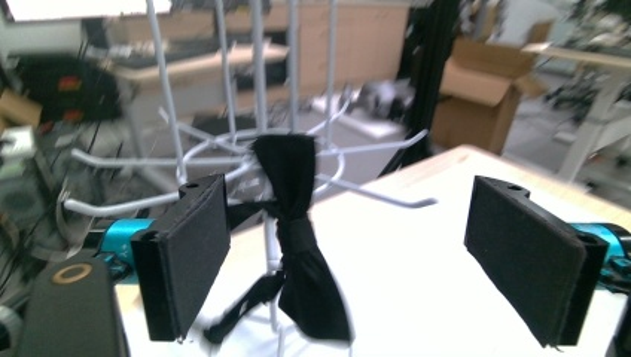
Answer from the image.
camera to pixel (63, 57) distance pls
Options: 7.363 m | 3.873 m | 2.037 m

2.037 m

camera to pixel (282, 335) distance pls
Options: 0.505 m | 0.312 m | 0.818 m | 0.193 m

0.312 m

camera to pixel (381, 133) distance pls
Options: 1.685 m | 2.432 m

2.432 m

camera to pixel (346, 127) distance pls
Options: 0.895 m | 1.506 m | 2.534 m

2.534 m

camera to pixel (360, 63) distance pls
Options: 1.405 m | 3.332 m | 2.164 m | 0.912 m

3.332 m

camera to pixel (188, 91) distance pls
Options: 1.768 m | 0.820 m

1.768 m

